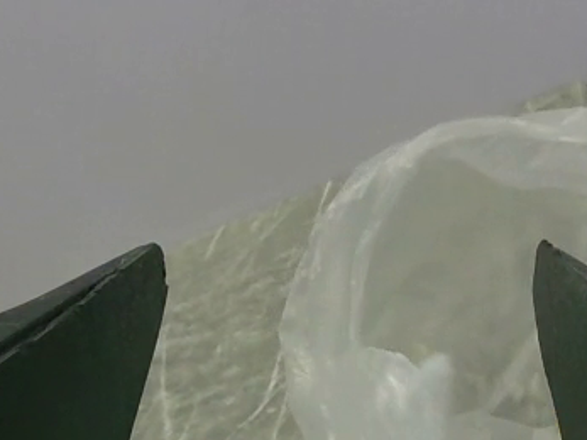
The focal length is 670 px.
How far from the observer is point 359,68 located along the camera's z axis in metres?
0.742

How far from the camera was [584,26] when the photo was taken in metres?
0.711

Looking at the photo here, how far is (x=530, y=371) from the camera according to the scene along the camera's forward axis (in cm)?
49.4

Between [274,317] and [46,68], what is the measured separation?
1.201 feet

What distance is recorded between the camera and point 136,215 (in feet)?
2.832

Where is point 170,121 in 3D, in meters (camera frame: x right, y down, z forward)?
(-0.141, -0.115, 0.782)

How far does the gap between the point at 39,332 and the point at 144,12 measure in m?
0.658

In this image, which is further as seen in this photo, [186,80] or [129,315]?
[186,80]

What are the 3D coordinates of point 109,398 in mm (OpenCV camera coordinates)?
(-32, 32, 124)

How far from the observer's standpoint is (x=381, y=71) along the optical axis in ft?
2.446

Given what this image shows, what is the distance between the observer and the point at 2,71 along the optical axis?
29.29 inches

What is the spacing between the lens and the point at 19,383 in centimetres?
9.5

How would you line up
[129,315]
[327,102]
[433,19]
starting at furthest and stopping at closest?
[327,102] > [433,19] > [129,315]

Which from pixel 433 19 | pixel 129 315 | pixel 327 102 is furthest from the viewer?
pixel 327 102

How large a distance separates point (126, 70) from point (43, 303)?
2.202 ft

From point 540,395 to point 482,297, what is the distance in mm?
109

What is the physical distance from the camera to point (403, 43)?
724mm

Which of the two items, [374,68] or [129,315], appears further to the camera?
[374,68]

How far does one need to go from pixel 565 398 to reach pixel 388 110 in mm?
676

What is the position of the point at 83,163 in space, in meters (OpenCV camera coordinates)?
(-0.246, -0.068, 0.815)

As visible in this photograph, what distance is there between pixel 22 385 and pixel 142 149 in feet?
2.399

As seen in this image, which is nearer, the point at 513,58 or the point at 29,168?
the point at 513,58

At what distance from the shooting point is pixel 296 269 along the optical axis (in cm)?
72.3
